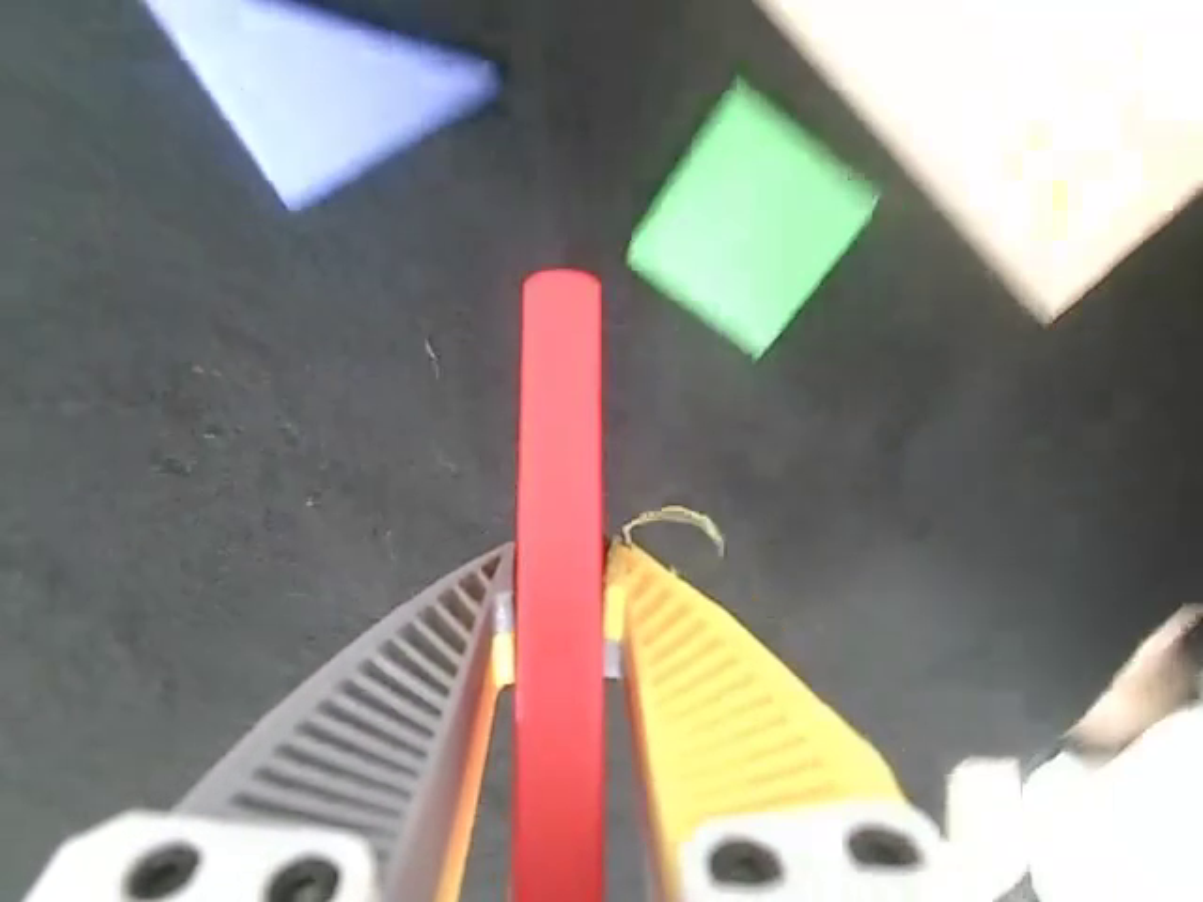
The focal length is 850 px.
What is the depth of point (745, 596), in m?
0.21
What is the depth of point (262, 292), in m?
0.18
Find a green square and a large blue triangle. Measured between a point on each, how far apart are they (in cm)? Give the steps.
Green square: at (754, 217), depth ≈ 16.4 cm
Large blue triangle: at (324, 94), depth ≈ 15.6 cm
Offset across the image ≈ 8.2 cm
Depth offset = 16.4 - 15.6 = 0.8 cm
Straight-line distance = √(offset across the image² + depth offset²) = √(8.2² + 0.8²) = 8.2 cm
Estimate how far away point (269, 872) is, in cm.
6.8
